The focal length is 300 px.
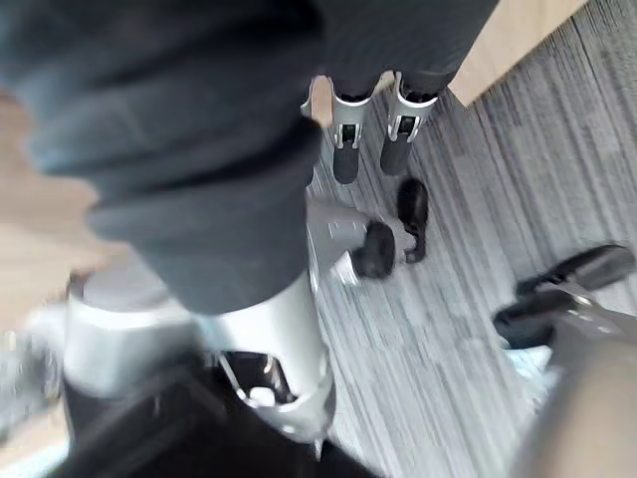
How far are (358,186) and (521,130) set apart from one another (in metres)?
0.343

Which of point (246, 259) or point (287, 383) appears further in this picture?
point (287, 383)

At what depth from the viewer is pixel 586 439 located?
0.214 m

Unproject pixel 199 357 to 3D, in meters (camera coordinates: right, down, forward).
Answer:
(-0.058, 0.056, 0.159)

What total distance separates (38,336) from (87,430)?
130 millimetres

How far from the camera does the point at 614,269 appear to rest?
1.714 feet

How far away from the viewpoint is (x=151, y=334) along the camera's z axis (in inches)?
5.99

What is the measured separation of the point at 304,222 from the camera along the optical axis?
4.47 inches

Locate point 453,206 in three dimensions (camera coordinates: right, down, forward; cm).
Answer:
(31.0, -9.5, 65.0)

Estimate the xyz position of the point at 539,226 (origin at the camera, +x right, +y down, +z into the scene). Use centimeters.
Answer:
(43.9, -4.6, 57.3)

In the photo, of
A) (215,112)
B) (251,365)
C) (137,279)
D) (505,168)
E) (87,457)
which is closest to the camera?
(215,112)

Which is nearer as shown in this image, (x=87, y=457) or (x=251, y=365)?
(x=87, y=457)

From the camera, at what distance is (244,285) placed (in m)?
0.111

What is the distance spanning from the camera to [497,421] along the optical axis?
2.256 feet

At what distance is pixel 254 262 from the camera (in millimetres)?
105

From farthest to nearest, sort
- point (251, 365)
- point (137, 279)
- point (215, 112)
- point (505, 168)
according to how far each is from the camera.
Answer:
1. point (505, 168)
2. point (137, 279)
3. point (251, 365)
4. point (215, 112)

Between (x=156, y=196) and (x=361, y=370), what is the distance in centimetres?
86.6

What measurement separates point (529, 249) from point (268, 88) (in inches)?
26.77

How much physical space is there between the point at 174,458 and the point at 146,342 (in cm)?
6.4

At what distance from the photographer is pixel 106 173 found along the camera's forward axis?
7.6 cm

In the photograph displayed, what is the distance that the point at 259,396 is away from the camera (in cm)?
13.7

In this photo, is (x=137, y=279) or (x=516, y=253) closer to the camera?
(x=137, y=279)

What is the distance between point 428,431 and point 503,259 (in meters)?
0.487
